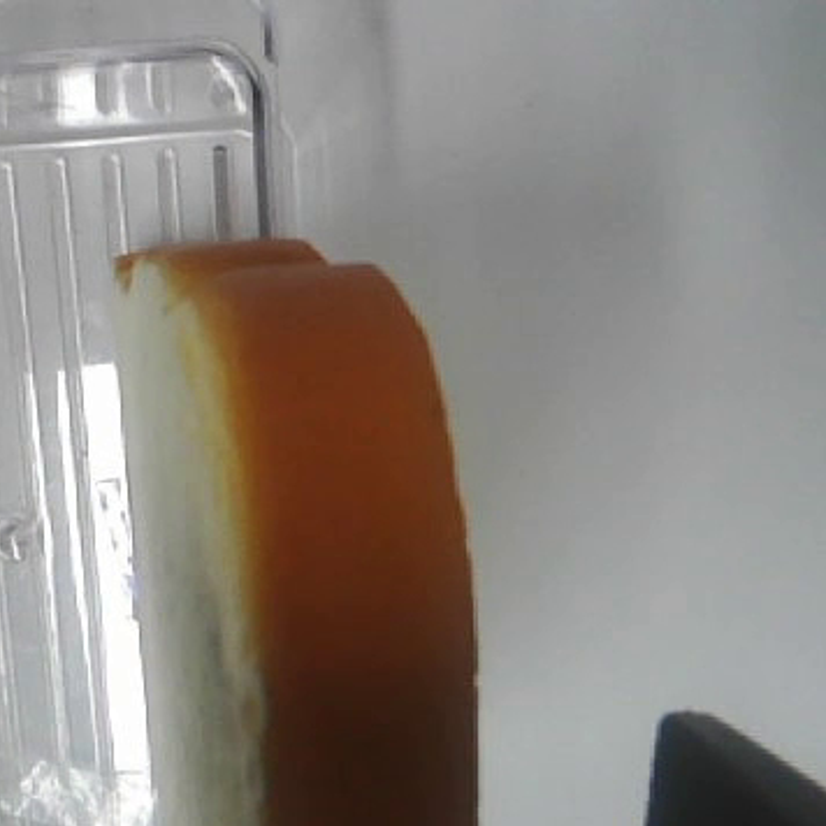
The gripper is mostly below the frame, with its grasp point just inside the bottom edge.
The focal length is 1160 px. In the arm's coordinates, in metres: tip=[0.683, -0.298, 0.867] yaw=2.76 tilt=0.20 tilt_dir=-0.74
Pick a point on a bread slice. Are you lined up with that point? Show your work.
Bread slice: pixel (302, 562)
Where the gripper would land: (280, 814)
Error right in the image: about 0.003 m
Error up in the image: about 0.030 m
Image right, in the arm's axes = (cos(yaw), sin(yaw)) = (cos(2.76), sin(2.76)) = (-0.928, 0.372)
Image up, in the arm's axes = (-sin(yaw), cos(yaw)) = (-0.372, -0.928)
Move = error right * image right + error up * image up = 0.003 * (-0.928, 0.372) + 0.030 * (-0.372, -0.928) = (-0.014, -0.027) m
Target = tip + move = (0.683, -0.298) + (-0.014, -0.027) = (0.669, -0.325) m
Distance to move = sqrt((-0.014)^2 + (-0.027)^2) = 0.030 m
Lined up (within 0.02 m)? 0.030 >= 0.02, so no
